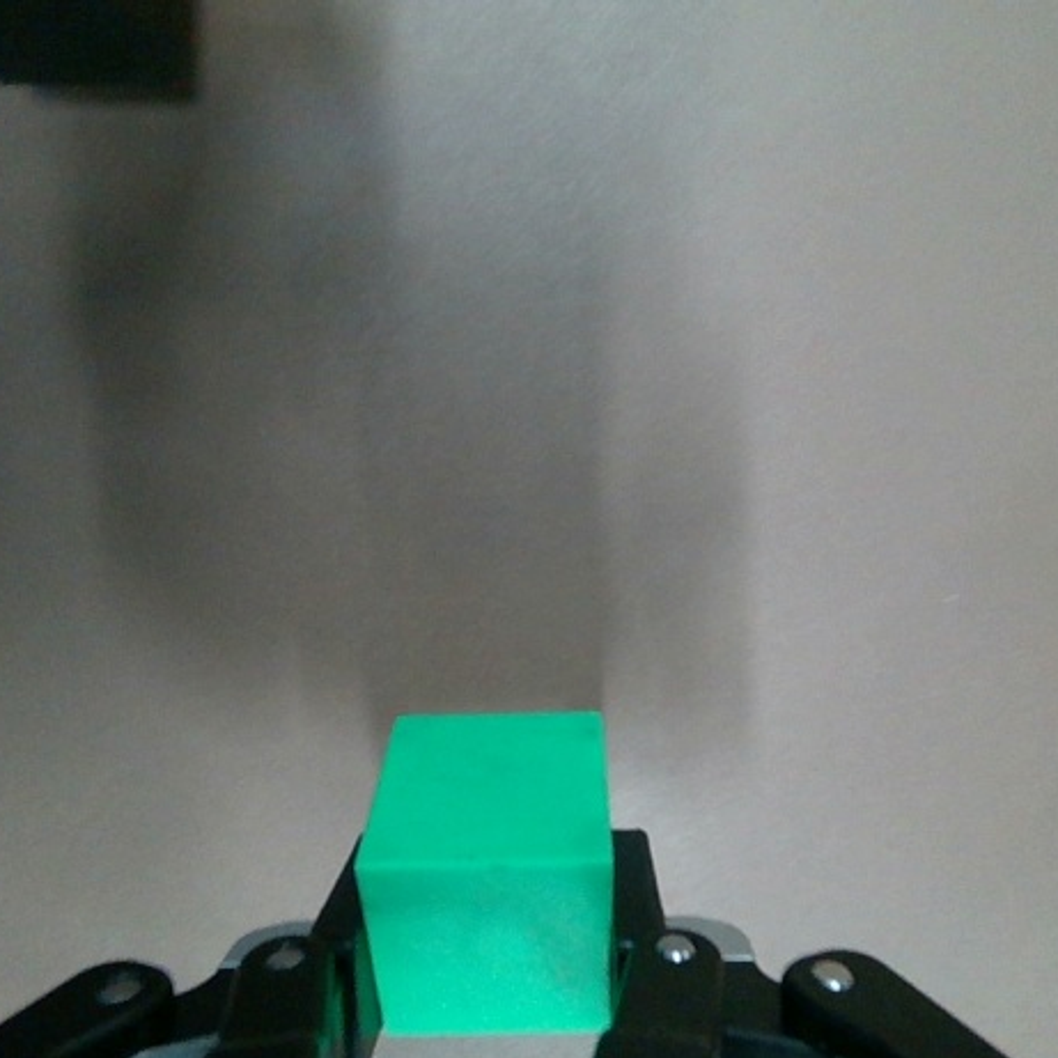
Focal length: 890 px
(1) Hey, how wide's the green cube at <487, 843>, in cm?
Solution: roughly 3.5 cm
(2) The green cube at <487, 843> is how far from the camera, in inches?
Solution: 5.0 in from the camera.
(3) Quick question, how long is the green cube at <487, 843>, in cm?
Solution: About 5.1 cm.
